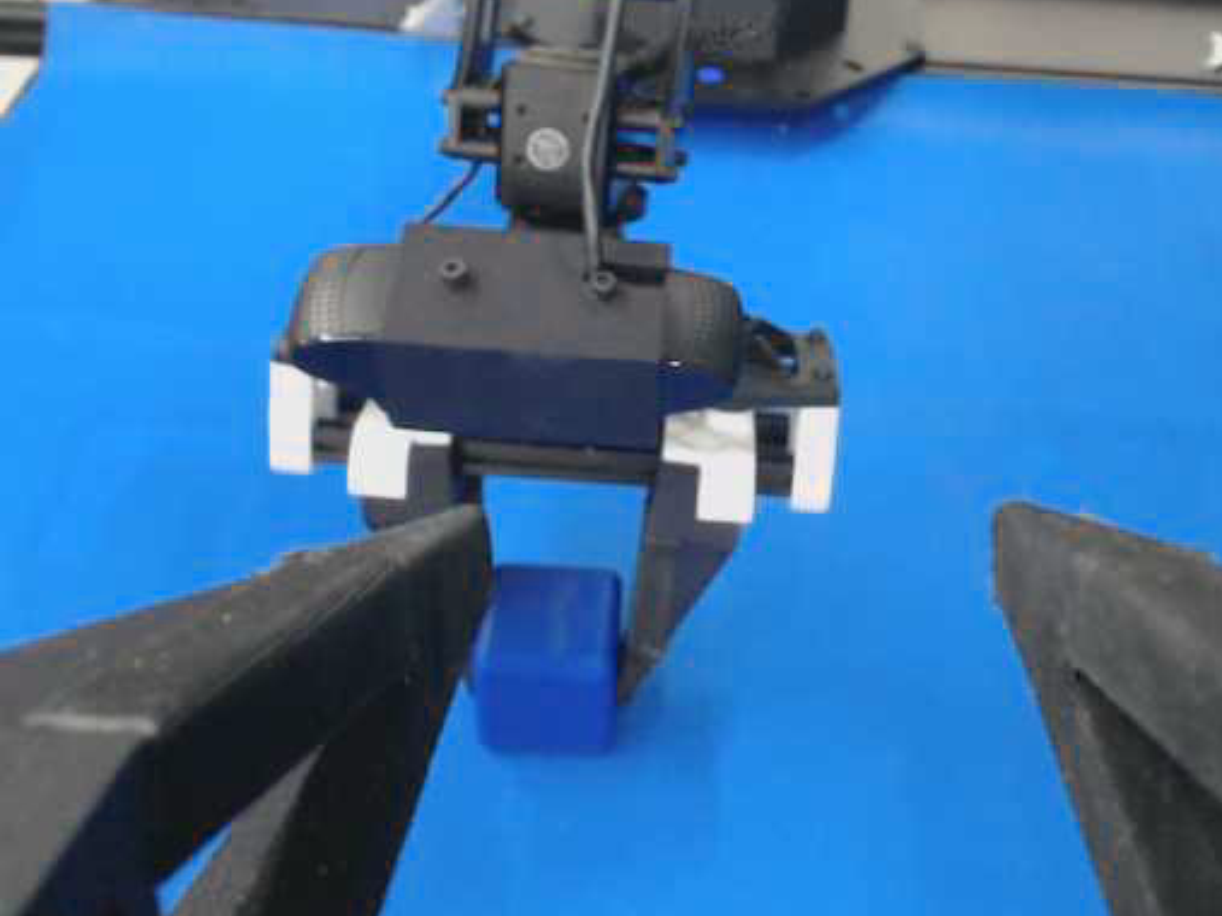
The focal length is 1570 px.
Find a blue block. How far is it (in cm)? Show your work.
Pixel: (543, 664)
Edges: (542, 752), (549, 567)
Span in the image = √((549 − 542)² + (752 − 567)²) = 185 px
True span ≈ 5.3 cm
Distance from the camera = focal length × true span ÷ span in the image = 1570 × 5.3 ÷ 185 = 45.0 cm
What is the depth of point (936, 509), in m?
0.55
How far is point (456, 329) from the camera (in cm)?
33.1
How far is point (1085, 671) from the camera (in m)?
0.13
